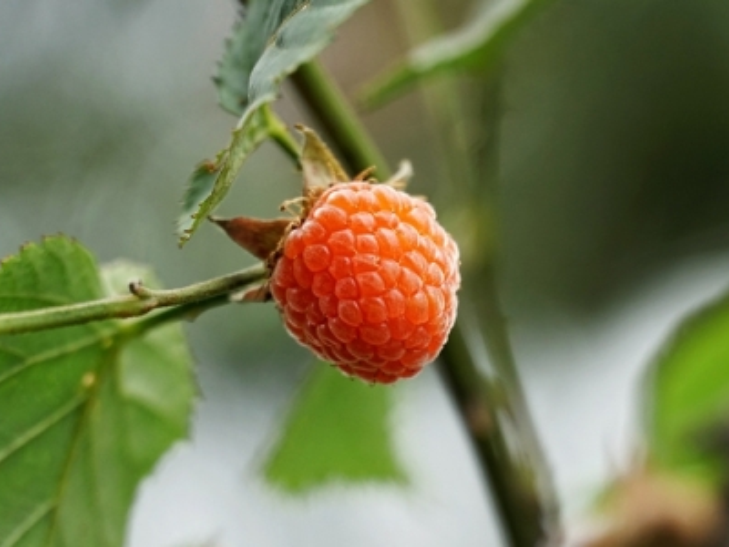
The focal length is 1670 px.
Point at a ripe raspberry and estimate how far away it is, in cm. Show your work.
Location: (369, 281)
Opposite edges: (338, 185), (400, 376)
Apparent span = √((400 − 338)² + (376 − 185)²) = 201 px
Real span ≈ 1.6 cm
Distance = focal length × real span / apparent span = 1670 × 1.6 / 201 = 13.3 cm
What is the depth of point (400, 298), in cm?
12.9
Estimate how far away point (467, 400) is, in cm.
17.8
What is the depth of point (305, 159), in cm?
13.4
